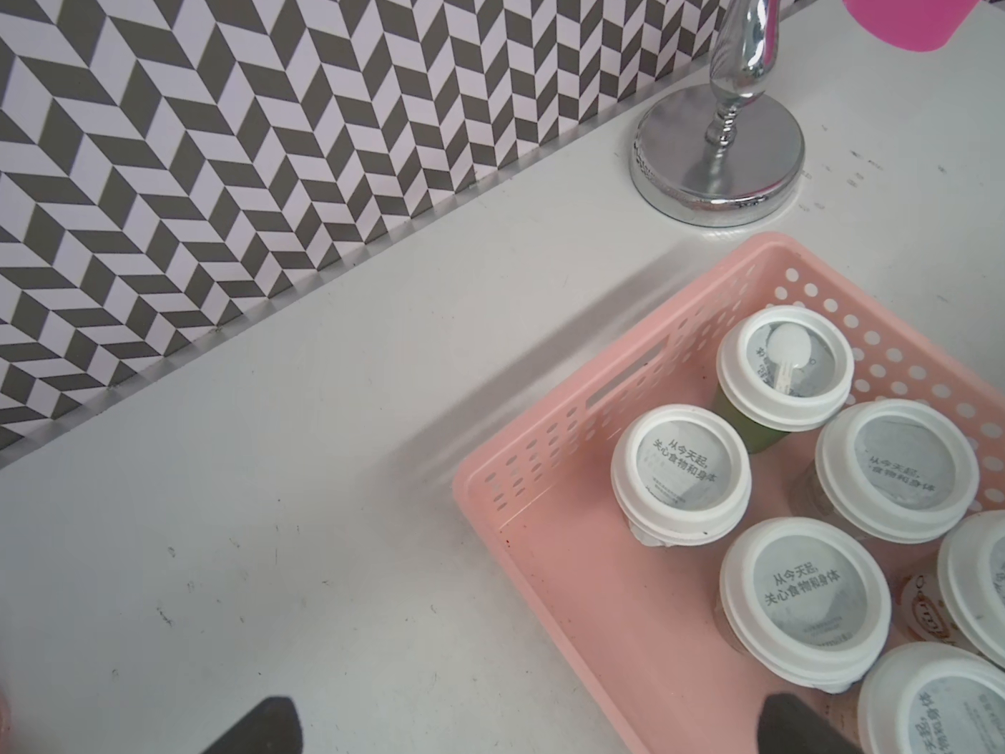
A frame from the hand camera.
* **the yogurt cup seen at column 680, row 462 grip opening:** 6.8 cm
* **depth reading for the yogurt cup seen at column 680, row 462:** 25.6 cm
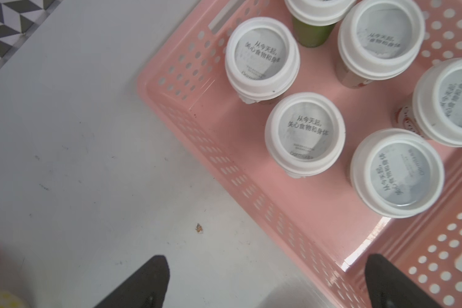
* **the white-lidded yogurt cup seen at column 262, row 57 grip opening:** 7.0 cm
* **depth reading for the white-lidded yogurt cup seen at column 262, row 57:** 20.2 cm
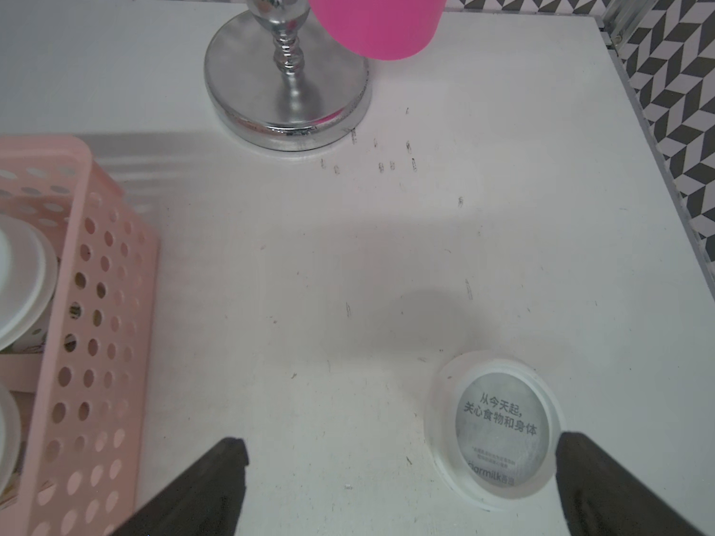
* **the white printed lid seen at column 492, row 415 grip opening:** 6.8 cm
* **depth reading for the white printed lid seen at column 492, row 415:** 17.2 cm
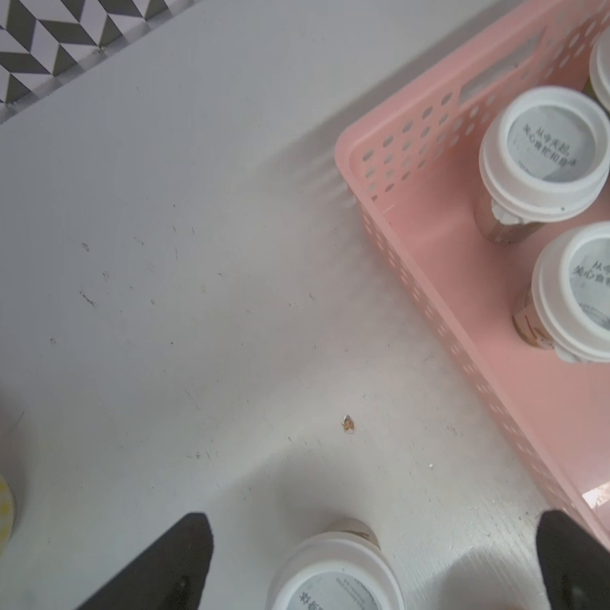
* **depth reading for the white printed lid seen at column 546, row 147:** 20.2 cm
